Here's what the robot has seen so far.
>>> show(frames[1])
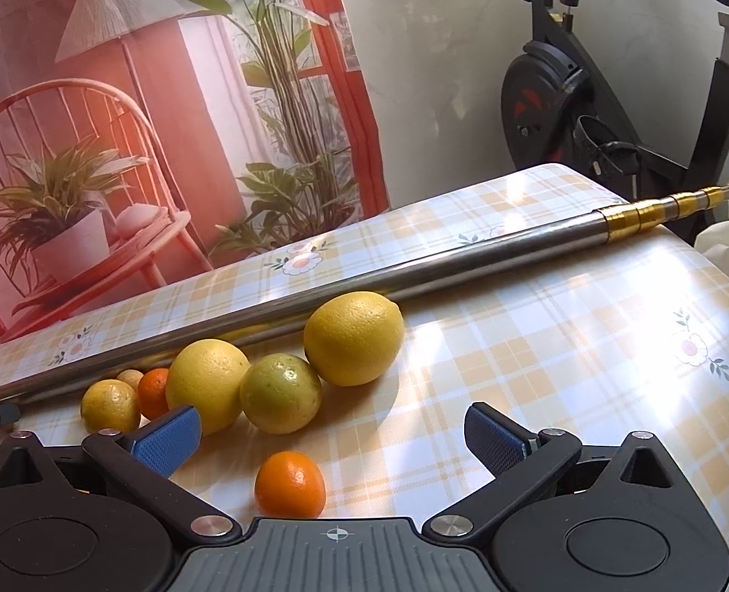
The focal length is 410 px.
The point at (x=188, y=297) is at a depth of 38.7 cm.
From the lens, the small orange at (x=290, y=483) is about 17.5 cm away.
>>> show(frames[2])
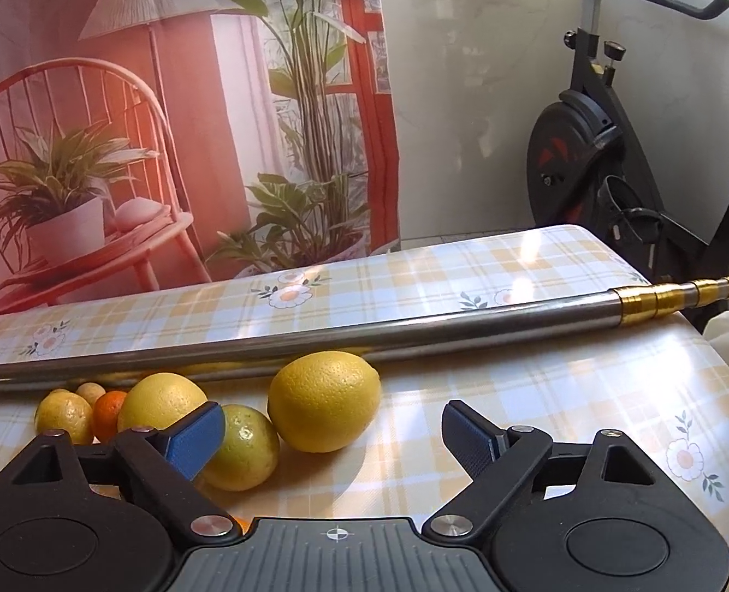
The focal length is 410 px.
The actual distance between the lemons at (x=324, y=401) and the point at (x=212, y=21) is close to 66.0 cm.
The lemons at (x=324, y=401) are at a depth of 19.4 cm.
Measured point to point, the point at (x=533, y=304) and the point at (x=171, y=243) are 61.7 cm apart.
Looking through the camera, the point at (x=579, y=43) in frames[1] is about 72.9 cm away.
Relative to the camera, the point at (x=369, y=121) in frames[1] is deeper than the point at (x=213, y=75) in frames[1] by 27.5 cm.
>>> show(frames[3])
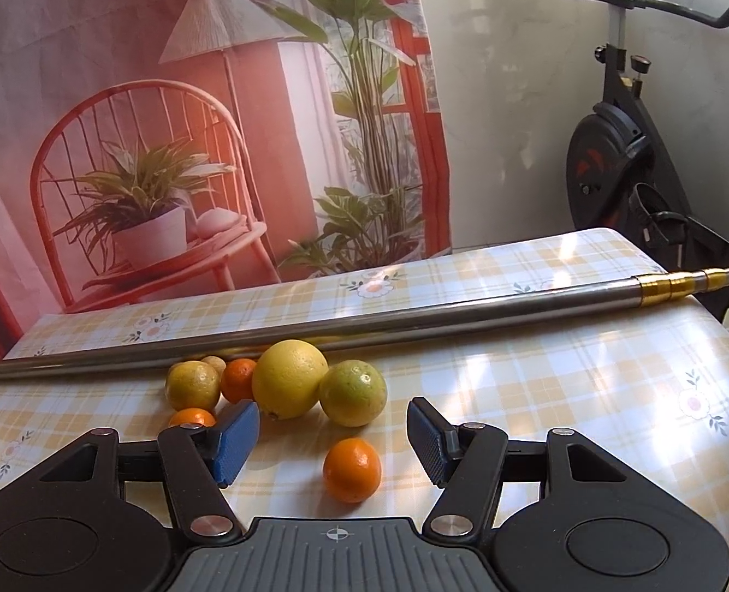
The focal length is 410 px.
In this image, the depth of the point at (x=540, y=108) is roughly 120.5 cm.
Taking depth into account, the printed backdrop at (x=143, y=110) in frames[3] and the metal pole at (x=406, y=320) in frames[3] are 56.8 cm apart.
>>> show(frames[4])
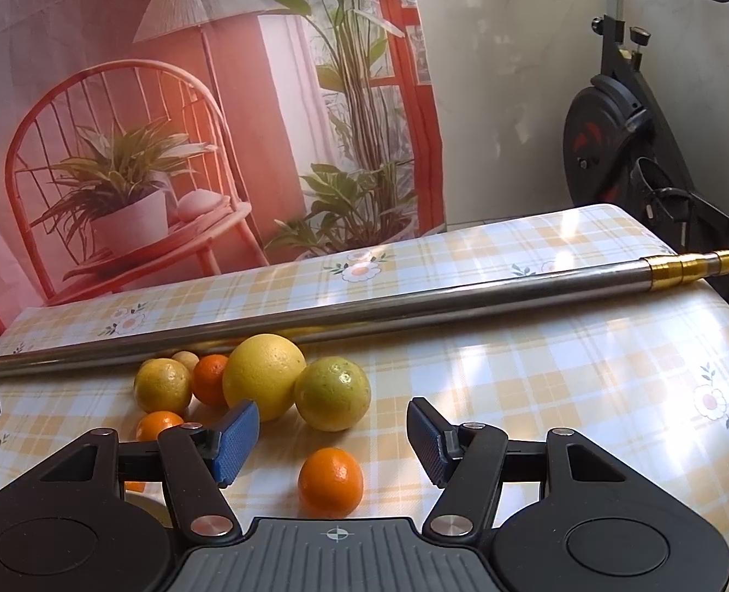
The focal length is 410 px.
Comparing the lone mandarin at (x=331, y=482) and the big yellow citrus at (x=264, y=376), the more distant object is the big yellow citrus.
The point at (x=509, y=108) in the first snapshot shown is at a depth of 113.3 cm.
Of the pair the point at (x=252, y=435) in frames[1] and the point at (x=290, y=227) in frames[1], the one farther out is the point at (x=290, y=227) in frames[1].
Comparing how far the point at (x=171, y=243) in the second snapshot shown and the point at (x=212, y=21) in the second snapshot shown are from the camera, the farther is the point at (x=171, y=243) in the second snapshot shown.
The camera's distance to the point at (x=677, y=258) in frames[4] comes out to 28.6 cm.
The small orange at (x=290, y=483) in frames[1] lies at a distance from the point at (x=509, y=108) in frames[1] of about 127.3 cm.
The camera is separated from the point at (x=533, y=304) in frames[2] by 26.9 cm.
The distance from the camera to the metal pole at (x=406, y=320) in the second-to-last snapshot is 34.0 cm.
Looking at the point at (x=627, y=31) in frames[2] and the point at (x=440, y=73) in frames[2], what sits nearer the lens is the point at (x=627, y=31) in frames[2].
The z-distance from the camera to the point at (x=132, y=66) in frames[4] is 50.1 cm.
